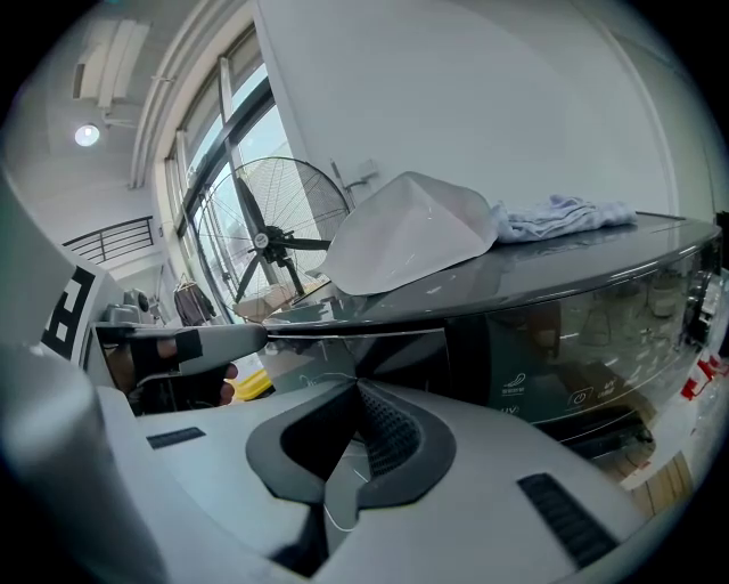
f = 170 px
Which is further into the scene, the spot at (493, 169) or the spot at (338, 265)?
spot at (493, 169)
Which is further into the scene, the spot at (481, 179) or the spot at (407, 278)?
spot at (481, 179)
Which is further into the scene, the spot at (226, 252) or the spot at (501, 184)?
spot at (226, 252)
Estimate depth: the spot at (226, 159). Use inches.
50.4
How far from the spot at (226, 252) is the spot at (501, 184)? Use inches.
101.1
